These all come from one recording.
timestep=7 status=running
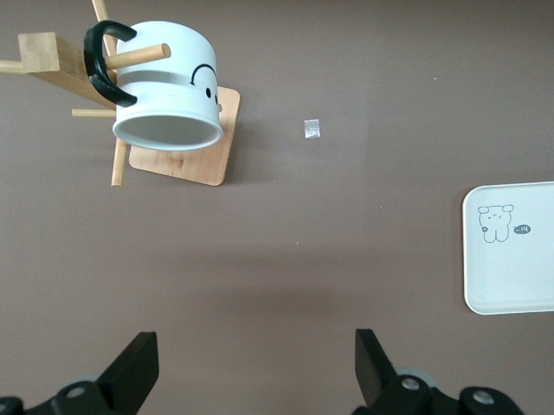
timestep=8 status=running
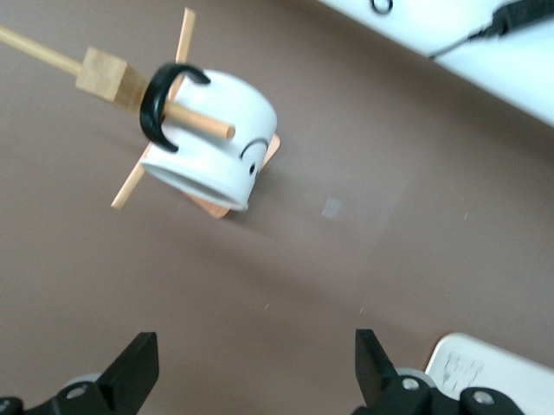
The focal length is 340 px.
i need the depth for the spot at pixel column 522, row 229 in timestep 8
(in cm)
54.2 centimeters
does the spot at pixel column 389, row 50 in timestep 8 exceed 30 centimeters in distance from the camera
yes
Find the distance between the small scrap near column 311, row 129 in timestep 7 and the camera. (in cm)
55.8 centimeters
